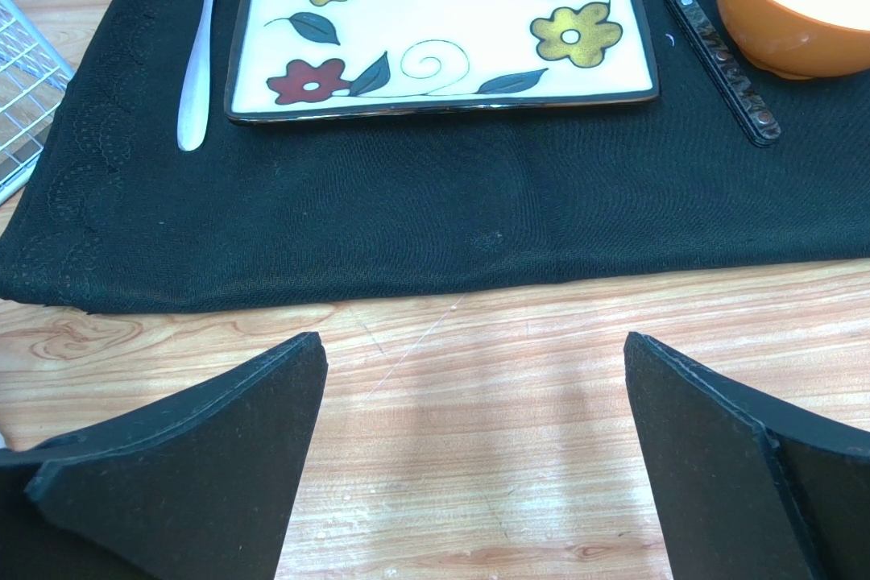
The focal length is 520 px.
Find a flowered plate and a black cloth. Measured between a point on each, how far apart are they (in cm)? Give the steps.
Flowered plate: pixel (333, 57), depth ≈ 27.3 cm
Black cloth: pixel (420, 204), depth ≈ 23.6 cm
Offset across the image ≈ 9.7 cm
Depth offset = 27.3 − 23.6 = 3.7 cm
Total distance = √(offset across the image² + depth offset²) = √(9.7² + 3.7²) = 10.4 cm
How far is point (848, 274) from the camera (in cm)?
23.3
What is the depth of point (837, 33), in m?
0.22
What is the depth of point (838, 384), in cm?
21.1
